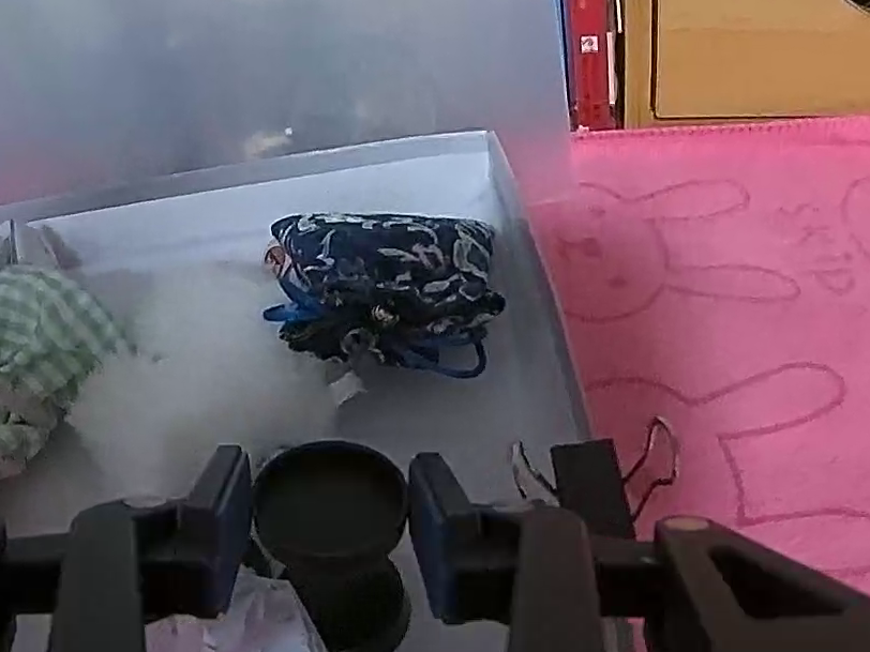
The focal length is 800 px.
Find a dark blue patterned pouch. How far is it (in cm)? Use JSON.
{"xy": [391, 271], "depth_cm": 22.3}
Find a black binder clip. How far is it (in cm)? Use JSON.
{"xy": [600, 485], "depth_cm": 16.5}
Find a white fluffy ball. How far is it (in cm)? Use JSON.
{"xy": [220, 367], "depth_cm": 21.0}
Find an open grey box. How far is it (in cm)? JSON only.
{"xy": [552, 324], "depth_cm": 20.7}
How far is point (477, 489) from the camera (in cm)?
20.4
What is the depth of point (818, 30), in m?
0.281
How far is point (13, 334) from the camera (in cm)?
22.8
